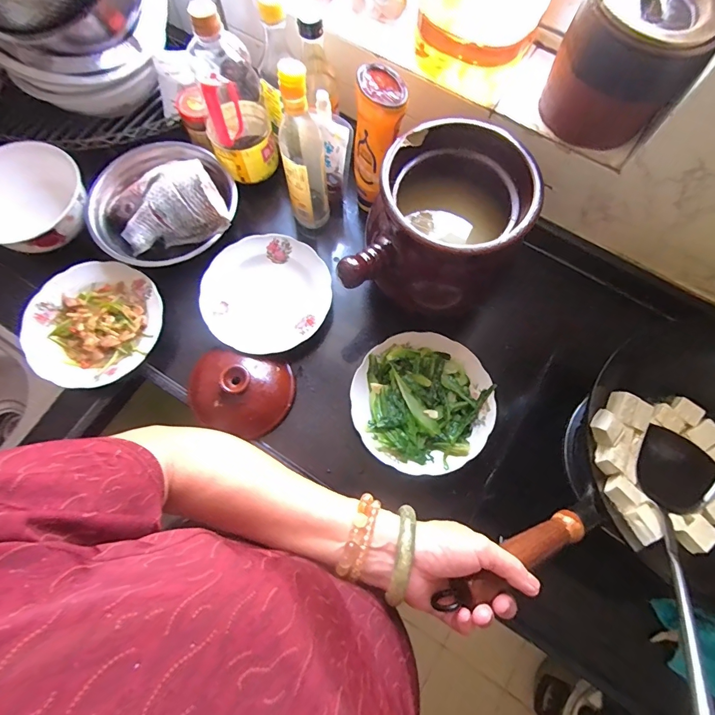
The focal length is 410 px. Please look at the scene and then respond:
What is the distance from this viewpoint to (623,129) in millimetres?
541

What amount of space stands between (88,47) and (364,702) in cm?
82.0

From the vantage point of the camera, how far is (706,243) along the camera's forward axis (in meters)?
0.567

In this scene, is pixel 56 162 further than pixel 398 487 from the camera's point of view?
Yes

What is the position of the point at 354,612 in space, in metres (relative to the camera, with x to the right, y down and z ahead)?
(-0.002, 0.189, 0.303)

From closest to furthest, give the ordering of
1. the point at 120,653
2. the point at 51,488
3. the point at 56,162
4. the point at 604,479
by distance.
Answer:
the point at 120,653 → the point at 51,488 → the point at 604,479 → the point at 56,162

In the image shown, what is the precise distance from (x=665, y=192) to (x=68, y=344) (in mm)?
877

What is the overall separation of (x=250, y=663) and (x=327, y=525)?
16.7 cm

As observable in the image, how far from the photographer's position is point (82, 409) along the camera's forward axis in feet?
2.040

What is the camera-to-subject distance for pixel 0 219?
710 mm

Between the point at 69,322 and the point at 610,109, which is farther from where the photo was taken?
the point at 69,322

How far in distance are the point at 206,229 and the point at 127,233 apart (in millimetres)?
149

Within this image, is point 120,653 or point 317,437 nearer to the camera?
point 120,653

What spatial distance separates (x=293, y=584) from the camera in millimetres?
219

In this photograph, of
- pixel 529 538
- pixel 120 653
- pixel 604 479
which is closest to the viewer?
pixel 120 653

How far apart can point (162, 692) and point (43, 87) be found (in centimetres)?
80.8

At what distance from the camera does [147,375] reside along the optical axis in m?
0.612

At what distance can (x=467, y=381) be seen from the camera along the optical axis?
0.601 m

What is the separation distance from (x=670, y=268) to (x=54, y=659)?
0.807 m

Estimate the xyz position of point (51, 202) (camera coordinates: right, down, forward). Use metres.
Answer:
(-0.562, -0.284, 0.748)

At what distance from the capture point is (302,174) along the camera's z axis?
1.896 ft

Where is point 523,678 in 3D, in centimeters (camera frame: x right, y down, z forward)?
(50.9, 98.3, 125.0)

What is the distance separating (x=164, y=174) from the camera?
647 millimetres
